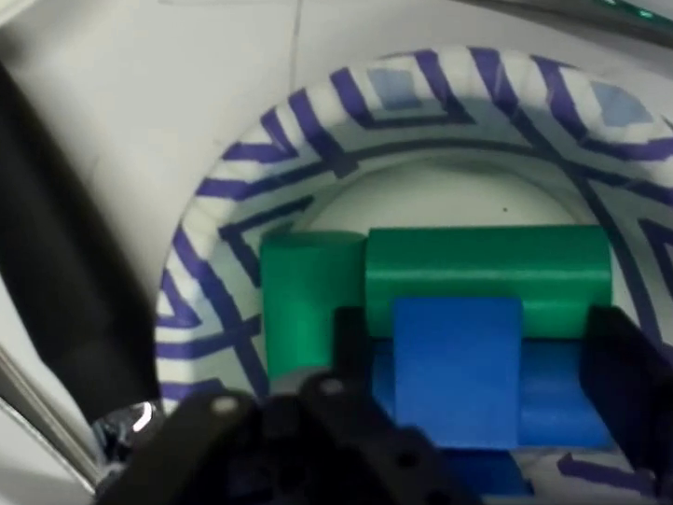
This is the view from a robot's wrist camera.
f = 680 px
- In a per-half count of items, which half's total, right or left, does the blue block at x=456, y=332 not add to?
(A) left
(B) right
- A
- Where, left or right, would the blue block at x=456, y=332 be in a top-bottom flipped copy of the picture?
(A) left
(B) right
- B
